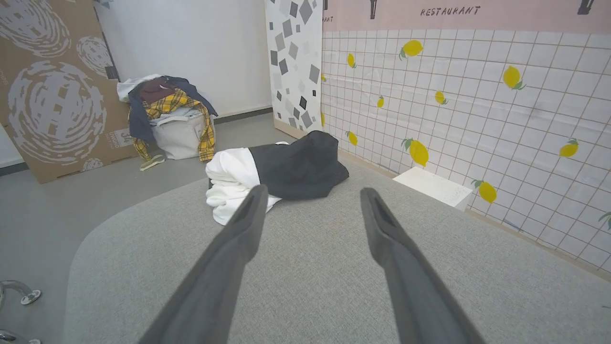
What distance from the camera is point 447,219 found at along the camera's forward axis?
0.335 meters

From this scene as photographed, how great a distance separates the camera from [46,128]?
1.129 metres

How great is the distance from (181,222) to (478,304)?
1.245 feet

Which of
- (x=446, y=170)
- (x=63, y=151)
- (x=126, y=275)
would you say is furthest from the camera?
(x=63, y=151)

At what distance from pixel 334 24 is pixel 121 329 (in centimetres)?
112.9

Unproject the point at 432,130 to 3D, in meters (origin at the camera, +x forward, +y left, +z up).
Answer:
(0.801, -0.438, 0.140)

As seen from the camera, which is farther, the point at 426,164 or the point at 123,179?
the point at 123,179

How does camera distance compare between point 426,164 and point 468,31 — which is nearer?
point 468,31

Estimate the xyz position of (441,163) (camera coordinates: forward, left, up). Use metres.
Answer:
(0.811, -0.474, 0.029)

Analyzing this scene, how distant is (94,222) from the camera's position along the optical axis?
0.932 m

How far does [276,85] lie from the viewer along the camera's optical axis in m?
1.503

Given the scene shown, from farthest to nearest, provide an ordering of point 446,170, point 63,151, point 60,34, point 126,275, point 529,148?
1. point 63,151
2. point 60,34
3. point 446,170
4. point 529,148
5. point 126,275

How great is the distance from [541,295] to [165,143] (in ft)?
4.922

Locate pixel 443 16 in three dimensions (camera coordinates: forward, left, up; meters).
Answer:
(0.664, -0.403, 0.448)

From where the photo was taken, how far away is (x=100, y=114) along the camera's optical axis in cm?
122.6

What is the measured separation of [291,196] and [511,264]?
0.284 m

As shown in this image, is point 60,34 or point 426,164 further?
point 60,34

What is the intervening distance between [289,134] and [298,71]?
0.441m

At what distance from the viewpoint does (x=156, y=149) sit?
143.9cm

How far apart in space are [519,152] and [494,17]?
35.6 centimetres

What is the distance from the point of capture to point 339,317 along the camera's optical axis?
0.220m

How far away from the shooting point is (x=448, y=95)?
28.57 inches

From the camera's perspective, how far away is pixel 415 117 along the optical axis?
0.839 m
